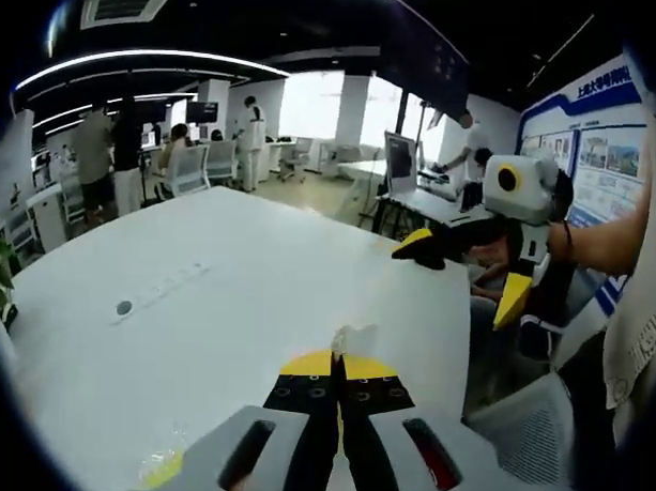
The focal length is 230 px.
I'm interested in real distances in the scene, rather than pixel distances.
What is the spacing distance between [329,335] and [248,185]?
359.7cm

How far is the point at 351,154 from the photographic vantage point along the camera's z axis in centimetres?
453.4

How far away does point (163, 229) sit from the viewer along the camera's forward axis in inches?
23.83

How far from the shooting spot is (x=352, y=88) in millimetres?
4188

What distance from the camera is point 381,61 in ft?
1.609

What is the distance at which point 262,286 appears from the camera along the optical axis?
456 millimetres

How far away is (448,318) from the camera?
422 mm

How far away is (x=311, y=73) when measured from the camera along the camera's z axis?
14.381 ft

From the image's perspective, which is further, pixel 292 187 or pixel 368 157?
pixel 368 157

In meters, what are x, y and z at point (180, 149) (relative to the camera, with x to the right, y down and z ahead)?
(-1.497, -0.964, 1.779)

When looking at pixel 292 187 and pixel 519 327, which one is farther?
pixel 292 187

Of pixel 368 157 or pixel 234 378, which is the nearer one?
pixel 234 378

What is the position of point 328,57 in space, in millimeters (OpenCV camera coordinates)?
(-42, -3655, 3280)

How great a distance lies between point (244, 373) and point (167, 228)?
58.8cm

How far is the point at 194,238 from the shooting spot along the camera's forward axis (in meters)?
0.587

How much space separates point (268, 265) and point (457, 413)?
48.9 cm

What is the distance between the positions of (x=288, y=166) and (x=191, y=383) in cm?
474.0

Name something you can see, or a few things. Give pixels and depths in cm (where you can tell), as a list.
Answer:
- small round grey port (122, 307)
- white table (237, 309): 38.4 cm
